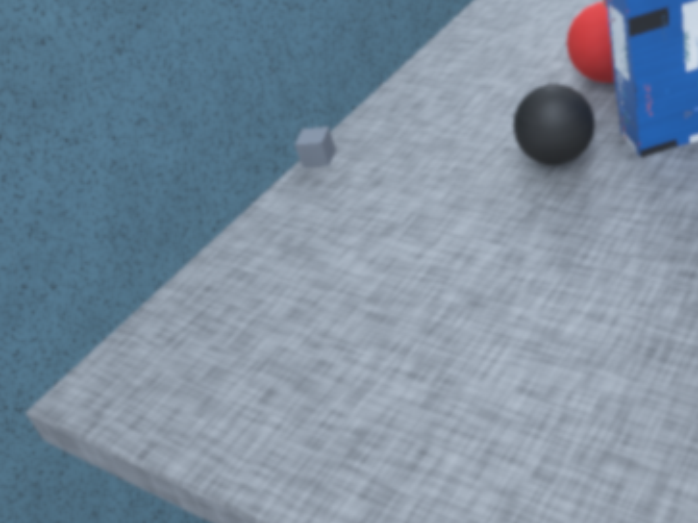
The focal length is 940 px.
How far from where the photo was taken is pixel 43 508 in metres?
0.919

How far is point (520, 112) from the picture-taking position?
0.629 m

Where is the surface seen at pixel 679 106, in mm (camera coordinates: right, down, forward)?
(222, -104, 609)

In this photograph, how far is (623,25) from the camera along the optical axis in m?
0.577

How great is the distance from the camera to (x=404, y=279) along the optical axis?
23.52 inches

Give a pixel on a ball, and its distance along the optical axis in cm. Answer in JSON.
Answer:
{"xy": [554, 124], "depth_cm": 61.1}

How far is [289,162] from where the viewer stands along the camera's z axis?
108.9 cm

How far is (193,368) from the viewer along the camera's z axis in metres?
0.586

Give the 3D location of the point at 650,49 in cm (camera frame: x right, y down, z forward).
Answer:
(19.3, -13.6, 58.1)

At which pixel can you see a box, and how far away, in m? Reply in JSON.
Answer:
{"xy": [687, 2], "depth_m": 0.565}

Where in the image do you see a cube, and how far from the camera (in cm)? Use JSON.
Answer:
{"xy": [316, 147], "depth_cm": 71.9}

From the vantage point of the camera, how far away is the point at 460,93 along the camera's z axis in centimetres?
76.5

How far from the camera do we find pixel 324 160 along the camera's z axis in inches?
28.59
